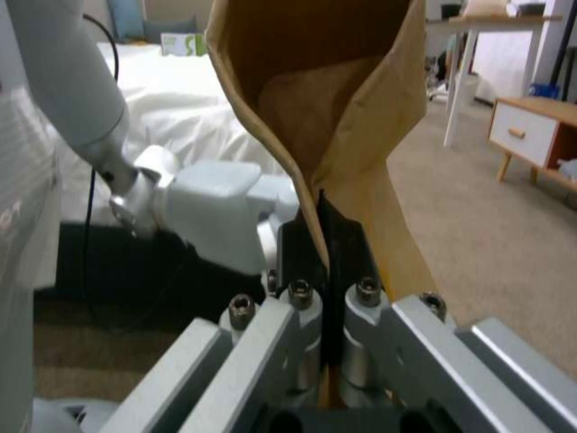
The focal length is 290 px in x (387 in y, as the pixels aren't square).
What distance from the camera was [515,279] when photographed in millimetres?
1113

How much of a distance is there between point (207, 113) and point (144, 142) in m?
0.14

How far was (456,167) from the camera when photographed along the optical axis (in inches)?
80.48

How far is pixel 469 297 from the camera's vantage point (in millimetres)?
1033

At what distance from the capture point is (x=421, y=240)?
4.336 feet

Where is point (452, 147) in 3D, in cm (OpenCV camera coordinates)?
(135.1, -43.4, 241.8)

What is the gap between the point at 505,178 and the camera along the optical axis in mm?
1898

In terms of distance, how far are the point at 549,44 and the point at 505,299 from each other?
125.84 inches

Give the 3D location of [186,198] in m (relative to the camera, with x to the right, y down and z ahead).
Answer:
(-0.136, -0.018, 0.388)

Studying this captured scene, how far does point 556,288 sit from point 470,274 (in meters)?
0.29

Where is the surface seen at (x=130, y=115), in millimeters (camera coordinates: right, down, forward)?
(-324, -155, 598)

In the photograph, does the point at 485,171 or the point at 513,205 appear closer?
the point at 513,205

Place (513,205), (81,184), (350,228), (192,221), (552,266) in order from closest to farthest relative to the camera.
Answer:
(350,228)
(192,221)
(81,184)
(552,266)
(513,205)

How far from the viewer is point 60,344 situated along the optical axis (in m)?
0.86

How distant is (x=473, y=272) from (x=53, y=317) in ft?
4.95

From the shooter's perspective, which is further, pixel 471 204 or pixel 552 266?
pixel 471 204

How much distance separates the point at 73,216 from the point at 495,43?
4664 mm

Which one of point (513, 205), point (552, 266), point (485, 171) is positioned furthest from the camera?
point (485, 171)

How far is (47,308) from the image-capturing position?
98.0 centimetres

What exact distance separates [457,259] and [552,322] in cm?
32.6

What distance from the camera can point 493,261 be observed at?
120.6 cm

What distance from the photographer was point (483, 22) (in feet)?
7.28

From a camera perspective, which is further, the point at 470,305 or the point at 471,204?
the point at 471,204
